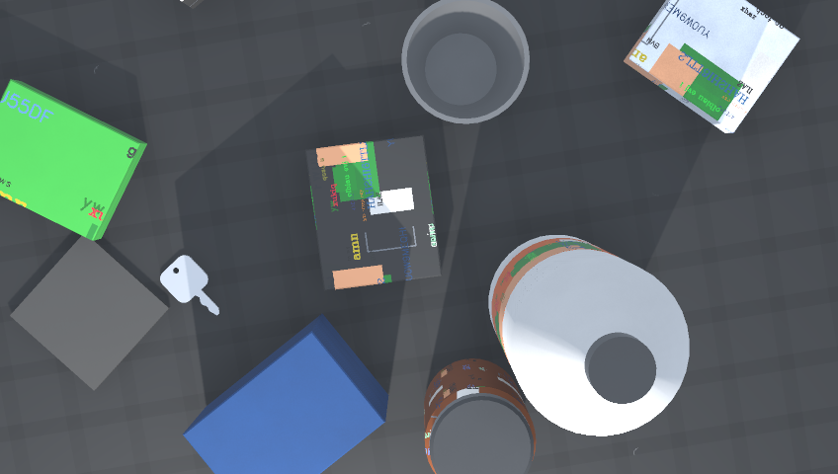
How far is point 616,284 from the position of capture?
2.340 ft

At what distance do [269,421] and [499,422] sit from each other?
0.140 metres

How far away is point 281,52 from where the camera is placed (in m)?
0.959

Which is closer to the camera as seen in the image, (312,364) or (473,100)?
(312,364)

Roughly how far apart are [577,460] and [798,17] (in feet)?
1.051

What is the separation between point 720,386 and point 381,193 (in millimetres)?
256

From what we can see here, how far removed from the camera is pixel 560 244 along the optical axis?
866mm

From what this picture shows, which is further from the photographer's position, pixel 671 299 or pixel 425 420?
pixel 425 420

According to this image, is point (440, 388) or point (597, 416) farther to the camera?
point (440, 388)

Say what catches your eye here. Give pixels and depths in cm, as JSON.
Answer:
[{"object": "cup", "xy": [465, 60], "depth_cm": 95.5}]

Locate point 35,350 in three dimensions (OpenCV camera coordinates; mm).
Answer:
(-249, 74, 968)

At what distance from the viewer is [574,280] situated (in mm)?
720

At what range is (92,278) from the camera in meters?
0.960

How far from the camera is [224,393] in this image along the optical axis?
0.945 m

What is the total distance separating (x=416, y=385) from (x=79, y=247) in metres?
0.235

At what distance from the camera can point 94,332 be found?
37.87 inches

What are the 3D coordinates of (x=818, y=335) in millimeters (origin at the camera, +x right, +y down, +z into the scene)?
(260, 64, 969)

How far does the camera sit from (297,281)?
96.6 centimetres
